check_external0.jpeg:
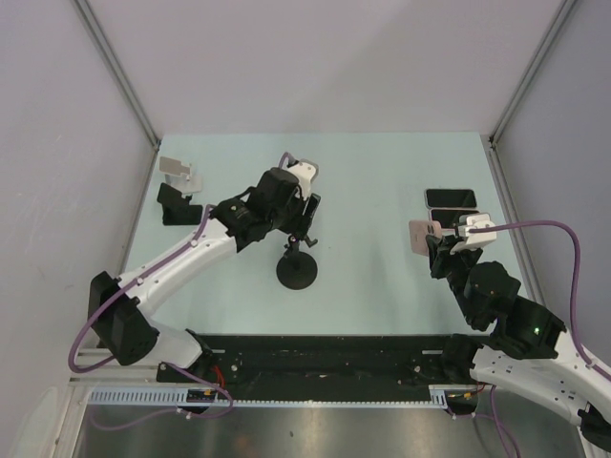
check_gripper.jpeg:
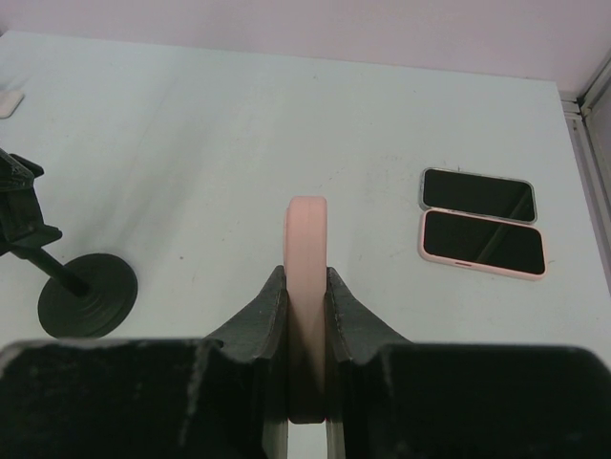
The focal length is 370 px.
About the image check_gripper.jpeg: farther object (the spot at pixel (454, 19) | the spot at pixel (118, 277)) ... The spot at pixel (454, 19).
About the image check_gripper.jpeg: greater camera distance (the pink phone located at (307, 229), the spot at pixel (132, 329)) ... The spot at pixel (132, 329).
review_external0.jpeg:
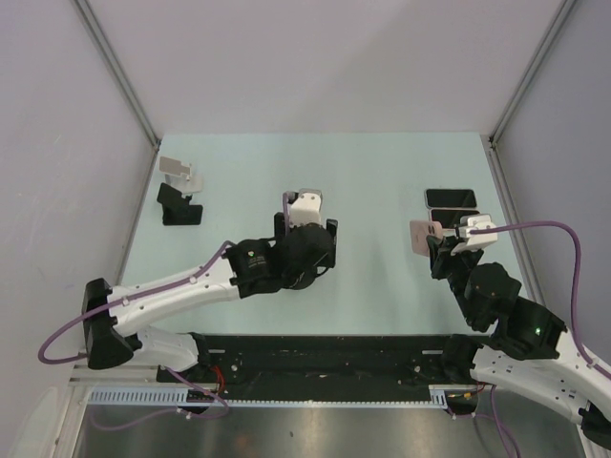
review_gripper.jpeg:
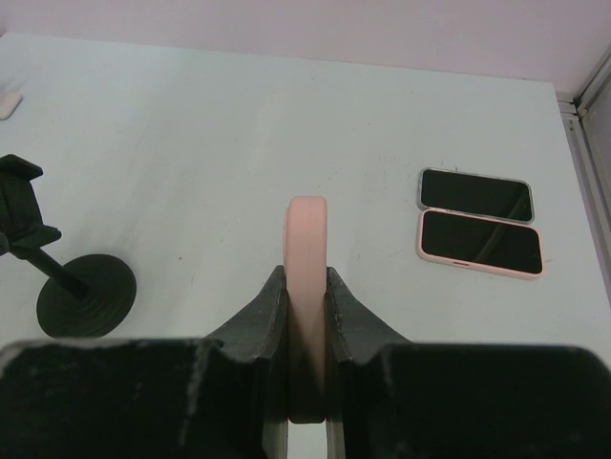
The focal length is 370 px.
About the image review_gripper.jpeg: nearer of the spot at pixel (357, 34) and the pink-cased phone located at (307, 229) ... The pink-cased phone located at (307, 229).
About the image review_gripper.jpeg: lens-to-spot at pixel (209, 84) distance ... 668 mm.
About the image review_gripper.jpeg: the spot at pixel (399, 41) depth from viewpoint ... 641 mm.
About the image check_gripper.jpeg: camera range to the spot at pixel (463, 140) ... 576 mm.
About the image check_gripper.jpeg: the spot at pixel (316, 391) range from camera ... 110 mm.
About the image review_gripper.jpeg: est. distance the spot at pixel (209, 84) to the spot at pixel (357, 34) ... 275 mm.
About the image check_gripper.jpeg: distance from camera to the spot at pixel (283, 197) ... 525 mm.
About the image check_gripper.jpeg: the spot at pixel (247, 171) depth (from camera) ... 553 mm.
